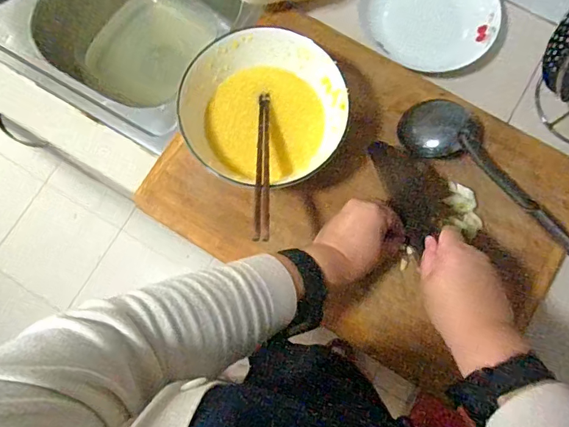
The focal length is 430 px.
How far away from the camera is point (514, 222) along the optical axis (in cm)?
53.0

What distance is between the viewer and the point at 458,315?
1.291 feet

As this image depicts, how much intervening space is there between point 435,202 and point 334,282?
0.197 meters

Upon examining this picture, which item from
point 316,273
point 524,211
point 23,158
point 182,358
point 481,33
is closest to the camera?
point 182,358

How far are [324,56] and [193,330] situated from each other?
33.8 cm

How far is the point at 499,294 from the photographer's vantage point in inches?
15.77

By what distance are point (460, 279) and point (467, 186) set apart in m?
0.178

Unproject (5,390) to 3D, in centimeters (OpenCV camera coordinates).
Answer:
(-14.0, 8.9, 21.8)

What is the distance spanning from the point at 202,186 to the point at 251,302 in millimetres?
231

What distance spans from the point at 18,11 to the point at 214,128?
0.381 m

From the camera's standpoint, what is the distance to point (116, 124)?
0.601m

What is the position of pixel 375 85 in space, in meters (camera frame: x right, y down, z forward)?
(0.121, -0.169, 0.576)

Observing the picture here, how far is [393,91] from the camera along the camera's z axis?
0.572 m

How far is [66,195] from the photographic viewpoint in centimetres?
143.6

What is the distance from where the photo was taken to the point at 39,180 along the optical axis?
1449mm

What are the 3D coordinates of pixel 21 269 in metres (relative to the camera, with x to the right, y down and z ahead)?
(-0.877, 0.188, 1.449)

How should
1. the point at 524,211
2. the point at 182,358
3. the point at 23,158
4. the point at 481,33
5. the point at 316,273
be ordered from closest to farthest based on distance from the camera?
the point at 182,358, the point at 316,273, the point at 524,211, the point at 481,33, the point at 23,158

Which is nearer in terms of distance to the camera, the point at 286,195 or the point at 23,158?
the point at 286,195

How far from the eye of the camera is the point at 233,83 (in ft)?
1.772

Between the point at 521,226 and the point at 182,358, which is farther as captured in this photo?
the point at 521,226

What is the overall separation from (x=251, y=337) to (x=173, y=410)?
12.3 centimetres

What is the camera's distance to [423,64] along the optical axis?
0.588 m

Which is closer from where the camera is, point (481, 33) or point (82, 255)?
point (481, 33)
